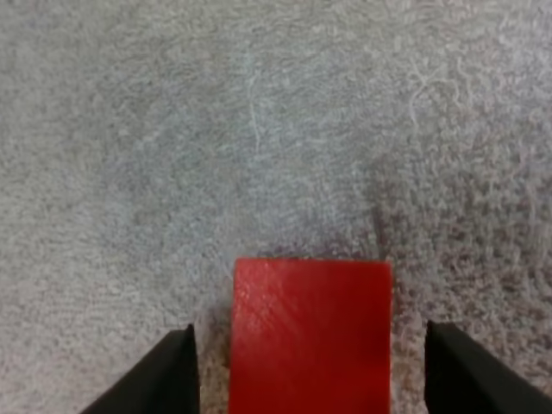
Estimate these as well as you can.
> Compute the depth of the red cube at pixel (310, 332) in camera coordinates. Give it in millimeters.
131mm
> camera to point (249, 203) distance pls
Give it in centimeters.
17.5cm
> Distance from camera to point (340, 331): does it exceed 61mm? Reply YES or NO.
YES
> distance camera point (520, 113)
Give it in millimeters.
173mm
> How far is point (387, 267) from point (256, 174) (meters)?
0.062m
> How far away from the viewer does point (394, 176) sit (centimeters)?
17.3cm
